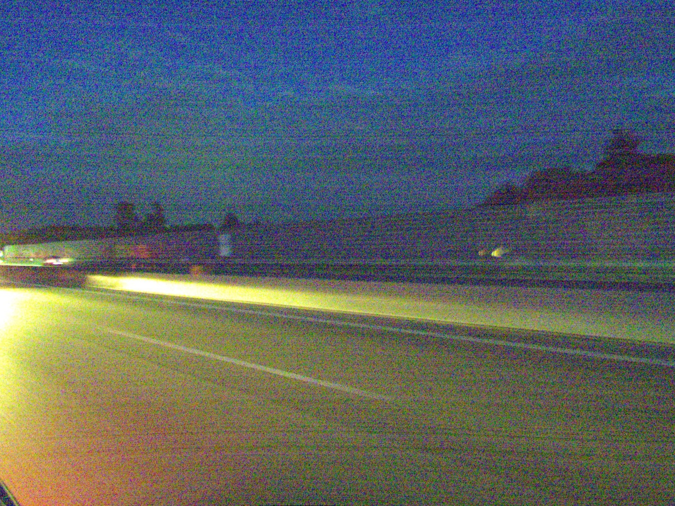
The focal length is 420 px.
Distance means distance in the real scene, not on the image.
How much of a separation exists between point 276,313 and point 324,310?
127cm

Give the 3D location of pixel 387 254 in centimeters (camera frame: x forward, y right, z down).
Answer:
(3249, 375, 10)

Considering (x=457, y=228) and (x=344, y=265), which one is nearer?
(x=457, y=228)

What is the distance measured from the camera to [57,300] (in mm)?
15117

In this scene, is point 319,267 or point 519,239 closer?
point 519,239

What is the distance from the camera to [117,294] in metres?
17.7

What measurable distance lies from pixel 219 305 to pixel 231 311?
1.87m

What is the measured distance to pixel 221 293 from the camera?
13909 millimetres

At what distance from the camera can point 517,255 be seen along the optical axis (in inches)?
1058

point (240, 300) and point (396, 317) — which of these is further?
point (240, 300)

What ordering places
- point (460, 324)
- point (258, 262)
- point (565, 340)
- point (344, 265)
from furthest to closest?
point (258, 262), point (344, 265), point (460, 324), point (565, 340)

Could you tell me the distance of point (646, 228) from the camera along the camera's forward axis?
23058 millimetres

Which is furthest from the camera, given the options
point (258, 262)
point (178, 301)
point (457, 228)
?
point (258, 262)

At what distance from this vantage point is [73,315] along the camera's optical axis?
35.9 ft

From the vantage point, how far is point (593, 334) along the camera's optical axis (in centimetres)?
745

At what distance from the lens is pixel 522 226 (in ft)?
87.3

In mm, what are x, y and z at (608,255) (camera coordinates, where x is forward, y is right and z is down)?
(24037, 14628, 127)

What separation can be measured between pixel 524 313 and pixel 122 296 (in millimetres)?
14863

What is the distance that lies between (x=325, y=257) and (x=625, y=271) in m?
20.8

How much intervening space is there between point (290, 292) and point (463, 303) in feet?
16.3

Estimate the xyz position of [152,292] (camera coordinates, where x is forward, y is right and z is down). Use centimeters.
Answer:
(1663, -757, 155)

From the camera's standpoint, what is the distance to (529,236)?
2638cm

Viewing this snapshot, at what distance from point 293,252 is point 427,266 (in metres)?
13.4
